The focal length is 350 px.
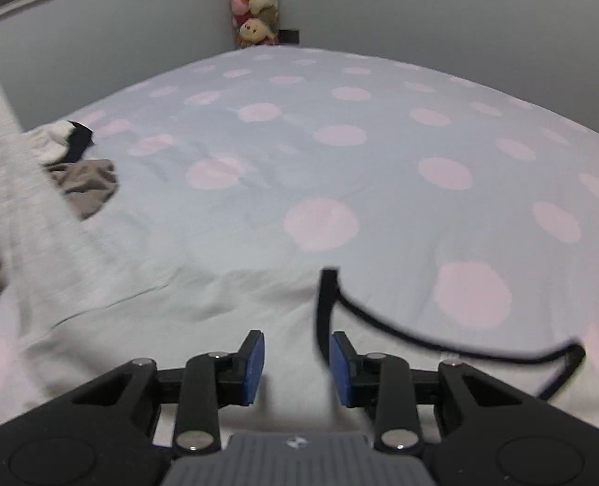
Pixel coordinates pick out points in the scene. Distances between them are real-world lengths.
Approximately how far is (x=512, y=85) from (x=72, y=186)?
156.5 cm

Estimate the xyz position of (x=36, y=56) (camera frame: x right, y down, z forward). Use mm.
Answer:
(-1040, -759, 940)

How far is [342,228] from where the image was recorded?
0.283 m

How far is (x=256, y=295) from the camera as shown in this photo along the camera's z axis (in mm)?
234

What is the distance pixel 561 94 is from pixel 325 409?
5.112 ft

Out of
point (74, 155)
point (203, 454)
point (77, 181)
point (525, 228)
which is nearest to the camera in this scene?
point (203, 454)

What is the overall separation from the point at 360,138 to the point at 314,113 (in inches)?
3.88

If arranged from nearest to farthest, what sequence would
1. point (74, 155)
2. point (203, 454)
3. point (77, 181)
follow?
point (203, 454), point (77, 181), point (74, 155)

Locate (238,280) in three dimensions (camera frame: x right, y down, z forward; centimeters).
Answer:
(-4.3, 2.7, 24.4)

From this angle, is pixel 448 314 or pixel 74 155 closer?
pixel 448 314

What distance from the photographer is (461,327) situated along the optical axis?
0.672ft

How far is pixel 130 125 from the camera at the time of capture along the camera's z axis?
0.507m

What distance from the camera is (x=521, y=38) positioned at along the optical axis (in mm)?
1040

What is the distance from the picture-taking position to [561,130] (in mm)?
440

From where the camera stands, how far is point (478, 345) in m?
0.194

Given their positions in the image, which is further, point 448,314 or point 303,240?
point 303,240

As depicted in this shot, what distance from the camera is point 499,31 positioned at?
108.6 cm

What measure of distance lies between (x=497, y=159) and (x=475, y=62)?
1.233 metres

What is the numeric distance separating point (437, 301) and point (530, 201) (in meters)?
0.182

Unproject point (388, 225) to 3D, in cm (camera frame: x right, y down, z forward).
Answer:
(7.3, -1.5, 28.2)

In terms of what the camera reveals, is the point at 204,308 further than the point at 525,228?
No

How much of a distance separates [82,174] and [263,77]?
1.383 ft

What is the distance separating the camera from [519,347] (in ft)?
0.616
